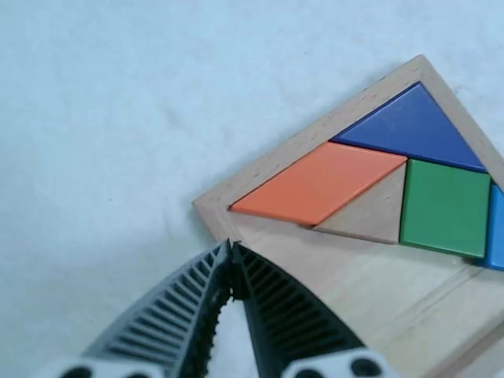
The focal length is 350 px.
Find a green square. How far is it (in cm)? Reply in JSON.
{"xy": [445, 206], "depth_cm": 14.3}
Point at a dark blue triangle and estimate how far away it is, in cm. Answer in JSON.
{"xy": [413, 127], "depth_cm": 14.9}
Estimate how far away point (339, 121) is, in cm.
14.8
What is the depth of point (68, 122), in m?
0.150
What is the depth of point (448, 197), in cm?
14.3
